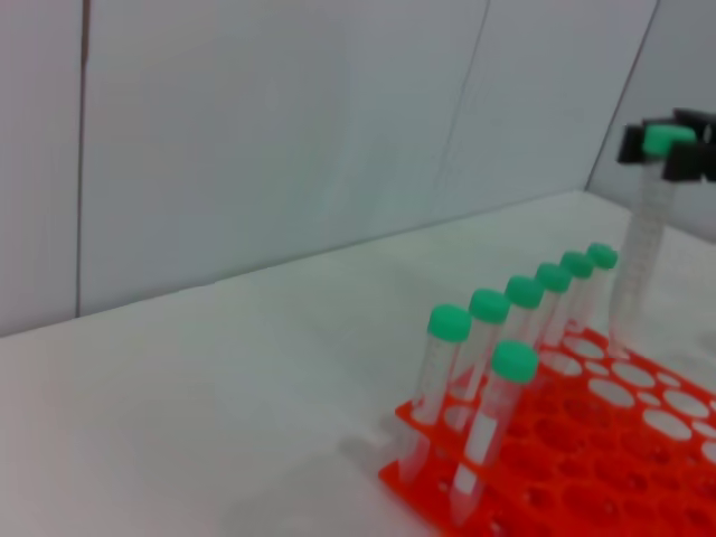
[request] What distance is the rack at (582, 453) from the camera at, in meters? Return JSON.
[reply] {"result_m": 0.366}
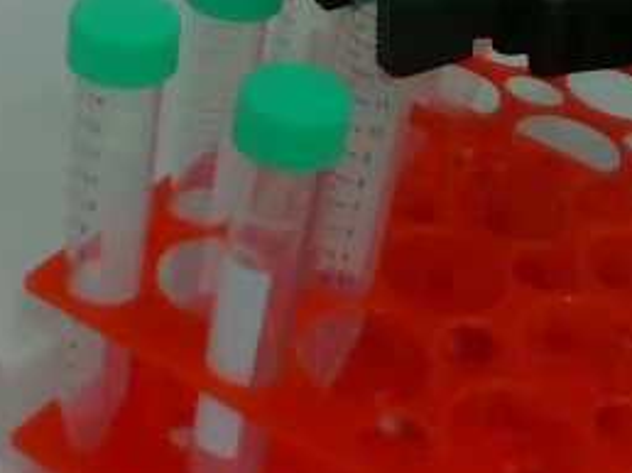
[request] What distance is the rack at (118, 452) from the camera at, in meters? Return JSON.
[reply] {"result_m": 0.333}
